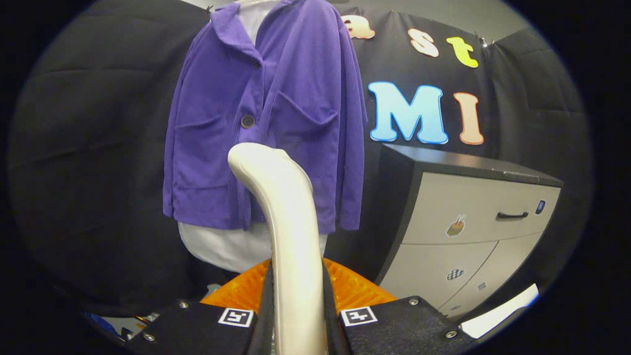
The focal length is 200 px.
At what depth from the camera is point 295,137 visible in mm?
305

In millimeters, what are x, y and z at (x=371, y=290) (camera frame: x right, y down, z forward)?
(33, 72, 93)

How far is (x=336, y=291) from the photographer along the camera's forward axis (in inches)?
3.75

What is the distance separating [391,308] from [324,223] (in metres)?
0.26

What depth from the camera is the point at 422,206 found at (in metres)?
0.28

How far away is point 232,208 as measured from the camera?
0.32 m

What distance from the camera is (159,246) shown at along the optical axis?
710 mm

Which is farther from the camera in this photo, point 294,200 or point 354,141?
point 354,141

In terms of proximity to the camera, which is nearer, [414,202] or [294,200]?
[294,200]

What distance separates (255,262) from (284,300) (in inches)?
11.55

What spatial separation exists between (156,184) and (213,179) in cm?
67.3

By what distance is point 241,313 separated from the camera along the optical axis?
0.206ft

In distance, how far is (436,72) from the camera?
722 mm

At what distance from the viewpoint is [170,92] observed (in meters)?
0.71

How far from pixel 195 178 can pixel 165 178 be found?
127mm

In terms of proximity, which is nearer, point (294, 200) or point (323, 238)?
point (294, 200)

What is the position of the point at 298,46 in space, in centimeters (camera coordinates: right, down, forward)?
(-2.3, -26.5, 28.4)
